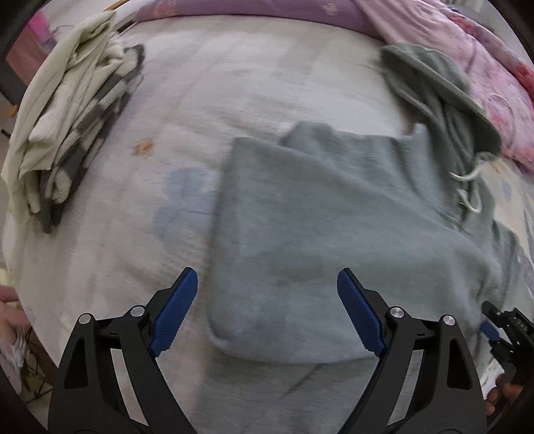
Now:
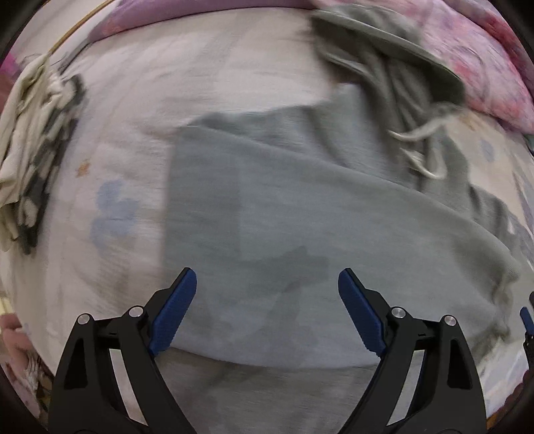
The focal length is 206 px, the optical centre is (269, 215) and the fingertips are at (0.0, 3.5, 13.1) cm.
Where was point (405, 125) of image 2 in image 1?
[458, 167]
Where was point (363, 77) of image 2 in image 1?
[429, 118]
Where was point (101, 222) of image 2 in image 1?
[174, 212]
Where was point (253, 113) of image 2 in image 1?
[353, 134]
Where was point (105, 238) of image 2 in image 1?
[181, 232]
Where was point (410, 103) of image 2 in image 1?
[460, 148]
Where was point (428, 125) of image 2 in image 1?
[474, 170]
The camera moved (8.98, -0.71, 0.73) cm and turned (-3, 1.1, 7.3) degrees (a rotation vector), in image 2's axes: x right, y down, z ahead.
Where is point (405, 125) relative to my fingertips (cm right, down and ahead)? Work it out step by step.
In image 1: (458, 167)
Lens distortion: too large to triangulate
Depth ≈ 17.9 cm
Right of the camera ≈ 15.4 cm
Down from the camera ≈ -10.1 cm
Offset = (right, down, depth) − fingertips = (15.4, -10.1, 17.9) − (0.0, 3.5, 13.1) = (15.4, -13.6, 4.8) cm
If I closed now, would that point be between the fingertips? no
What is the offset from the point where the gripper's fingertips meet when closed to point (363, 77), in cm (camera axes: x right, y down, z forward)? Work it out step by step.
In image 1: (429, 118)
Lens distortion: too large to triangulate
Depth ≈ 19.4 cm
Right of the camera ≈ 11.7 cm
Down from the camera ≈ -17.2 cm
Offset = (right, down, depth) − fingertips = (11.7, -17.2, 19.4) − (0.0, 3.5, 13.1) = (11.7, -20.7, 6.3) cm
If I closed now, would that point be between the fingertips? no
